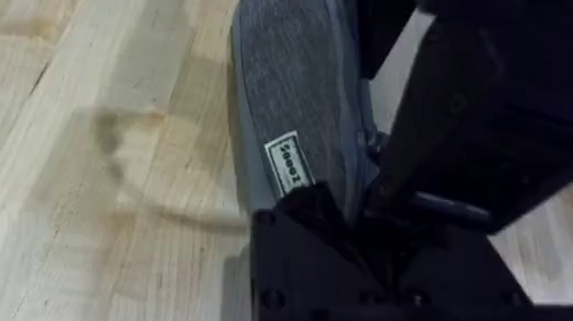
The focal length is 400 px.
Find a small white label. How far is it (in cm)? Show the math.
Position in the image: (287, 165)
Opposite edges: (271, 169), (304, 157)
Apparent size = sqrt((304 - 271)^2 + (169 - 157)^2) = 35 px
Actual size ≈ 1.9 cm
Distance from the camera = focal length * actual size / apparent size = 400 * 1.9 / 35 = 21.7 cm
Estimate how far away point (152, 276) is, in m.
0.222
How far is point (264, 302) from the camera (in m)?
0.123
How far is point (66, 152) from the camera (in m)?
0.252
